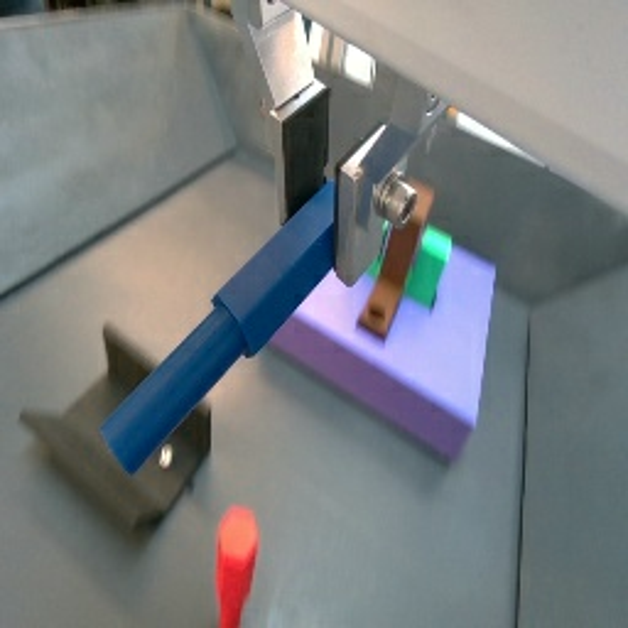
Question: Could you estimate how far the point seen at 415,364 is from the camera? Answer in a sentence.
Answer: The depth of the point seen at 415,364 is 38.2 centimetres.

Question: Which is nearest the camera out of point 464,150 and point 538,602? Answer in a sentence.
Answer: Between point 464,150 and point 538,602, the one closer to the camera is point 538,602.

Question: By how much does the camera's distance to point 155,87 exceed its distance to point 325,251? Answer in a sentence.
Answer: The range offset of point 155,87 beyond point 325,251 is 44.4 centimetres.

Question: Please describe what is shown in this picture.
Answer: A robotic gripper holds a blue object with a cylindrical end above a grey bin containing a purple block with green and brown pieces on it, a dark bracket-like part and a red object.

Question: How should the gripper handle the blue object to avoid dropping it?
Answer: Maintain a firm, steady grip.

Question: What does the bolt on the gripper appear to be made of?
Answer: The bolt appears to be made of metal.

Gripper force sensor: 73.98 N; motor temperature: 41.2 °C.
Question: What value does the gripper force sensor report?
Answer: The gripper force sensor reports 73.98 N.

